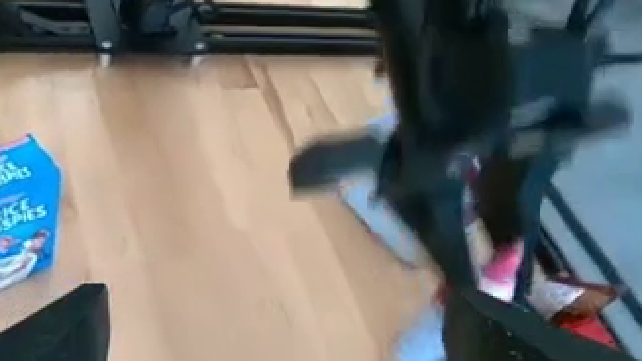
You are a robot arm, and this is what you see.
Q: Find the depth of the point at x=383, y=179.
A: 34.2 cm
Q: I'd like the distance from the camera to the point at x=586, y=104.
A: 32.7 cm
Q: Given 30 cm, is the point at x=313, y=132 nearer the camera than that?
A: no
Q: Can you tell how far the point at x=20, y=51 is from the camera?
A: 63.7 cm
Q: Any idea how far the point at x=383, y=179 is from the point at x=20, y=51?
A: 47.5 cm
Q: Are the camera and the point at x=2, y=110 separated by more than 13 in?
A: yes
